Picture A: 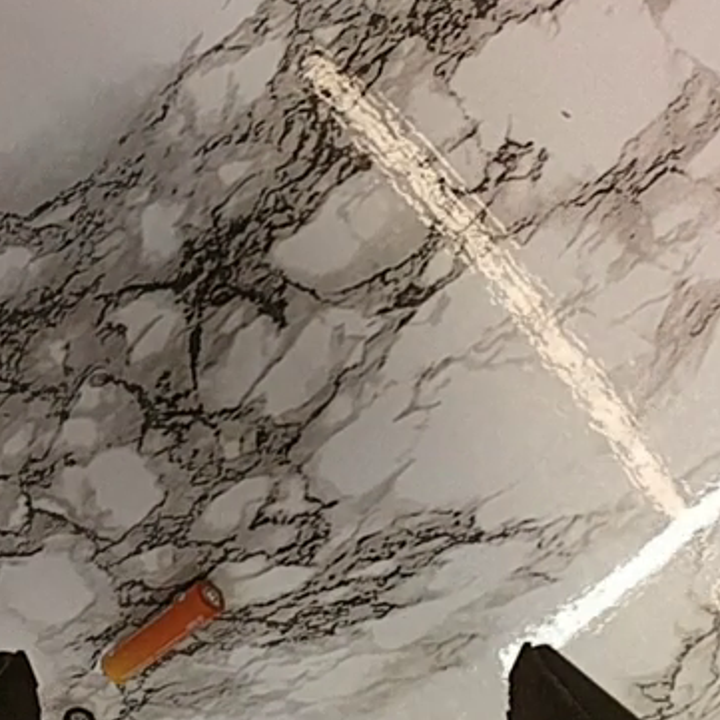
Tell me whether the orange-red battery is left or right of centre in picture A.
Left
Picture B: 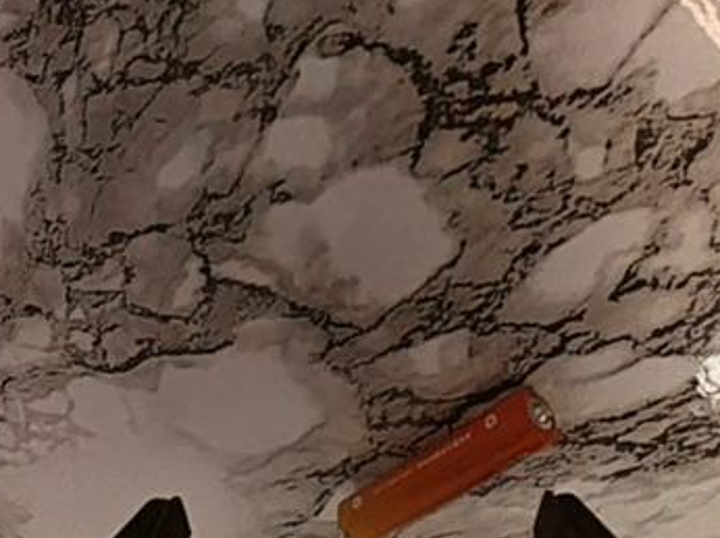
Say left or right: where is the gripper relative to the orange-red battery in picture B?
Left
